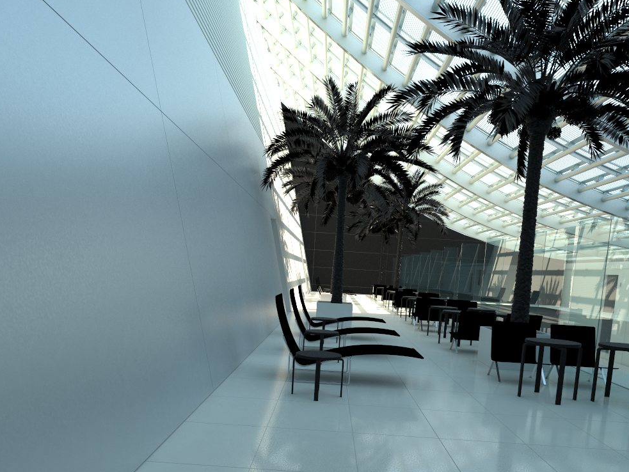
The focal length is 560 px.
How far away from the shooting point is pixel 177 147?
7155mm

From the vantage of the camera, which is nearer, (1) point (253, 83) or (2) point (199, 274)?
(2) point (199, 274)

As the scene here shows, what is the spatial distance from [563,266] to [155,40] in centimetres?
849

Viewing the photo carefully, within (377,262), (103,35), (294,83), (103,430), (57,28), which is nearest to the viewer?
(103,430)

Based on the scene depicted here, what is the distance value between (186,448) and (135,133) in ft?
9.84

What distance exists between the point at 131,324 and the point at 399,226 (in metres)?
25.5

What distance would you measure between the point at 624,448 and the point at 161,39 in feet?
22.8

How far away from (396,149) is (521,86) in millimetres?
5817

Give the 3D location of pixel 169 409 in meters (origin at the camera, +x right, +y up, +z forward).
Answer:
(-1.30, -1.54, 4.79)

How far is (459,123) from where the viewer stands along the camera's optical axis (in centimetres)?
927

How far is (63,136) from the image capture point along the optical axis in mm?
3903

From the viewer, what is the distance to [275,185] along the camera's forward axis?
22.6 metres

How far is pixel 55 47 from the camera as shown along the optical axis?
4119 millimetres

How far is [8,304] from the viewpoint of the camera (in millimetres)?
2772

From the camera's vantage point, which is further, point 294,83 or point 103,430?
point 294,83

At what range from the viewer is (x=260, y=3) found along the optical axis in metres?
27.2

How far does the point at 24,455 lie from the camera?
2568 mm

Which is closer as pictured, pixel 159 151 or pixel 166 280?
pixel 166 280

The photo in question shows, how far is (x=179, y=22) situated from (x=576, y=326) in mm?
7648

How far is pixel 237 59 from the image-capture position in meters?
16.3

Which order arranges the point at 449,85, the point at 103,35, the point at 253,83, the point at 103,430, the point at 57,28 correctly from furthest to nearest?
1. the point at 253,83
2. the point at 449,85
3. the point at 103,35
4. the point at 57,28
5. the point at 103,430

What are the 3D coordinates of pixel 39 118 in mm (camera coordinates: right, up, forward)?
(-1691, 708, 3617)

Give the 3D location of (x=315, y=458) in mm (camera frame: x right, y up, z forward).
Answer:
(12, -1783, 4272)
